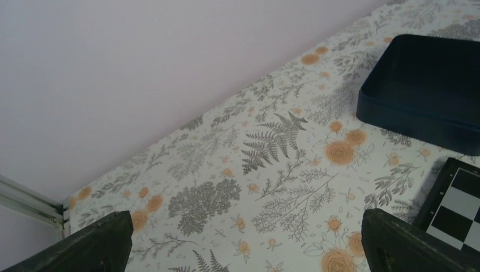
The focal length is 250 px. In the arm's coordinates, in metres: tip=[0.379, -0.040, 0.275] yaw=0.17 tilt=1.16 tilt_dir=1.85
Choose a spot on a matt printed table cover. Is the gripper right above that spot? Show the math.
Matt printed table cover: pixel (247, 194)
Going straight down, the gripper lands: below the image
Gap right in the image ≈ -0.065 m
Gap up in the image ≈ 0.152 m
Image right, in the arm's axes = (cos(yaw), sin(yaw)) = (cos(0.17), sin(0.17)) = (0.986, 0.169)
Image up, in the arm's axes = (-sin(yaw), cos(yaw)) = (-0.169, 0.986)
Move = gap right * image right + gap up * image up = -0.065 * (0.986, 0.169) + 0.152 * (-0.169, 0.986) = (-0.090, 0.139) m
Target = tip + move = (0.379, -0.040) + (-0.090, 0.139) = (0.289, 0.099) m
Length of the move = sqrt((-0.090)^2 + 0.139^2) = 0.166 m
Lined up (within 0.02 m)? 0.166 >= 0.02, so no
